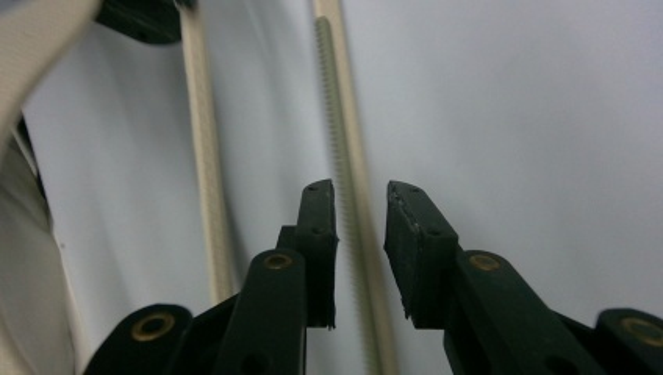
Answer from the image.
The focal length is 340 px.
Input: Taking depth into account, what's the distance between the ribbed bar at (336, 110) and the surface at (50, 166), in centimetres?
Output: 15.3 cm
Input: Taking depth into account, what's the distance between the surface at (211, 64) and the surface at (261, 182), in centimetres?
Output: 6.1 cm
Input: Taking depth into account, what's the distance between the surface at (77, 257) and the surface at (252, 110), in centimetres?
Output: 11.9 cm
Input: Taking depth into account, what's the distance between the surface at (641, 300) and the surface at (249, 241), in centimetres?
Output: 14.3 cm
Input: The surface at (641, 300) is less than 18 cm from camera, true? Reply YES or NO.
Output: YES
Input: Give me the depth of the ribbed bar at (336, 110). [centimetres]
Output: Approximately 14.3 cm.
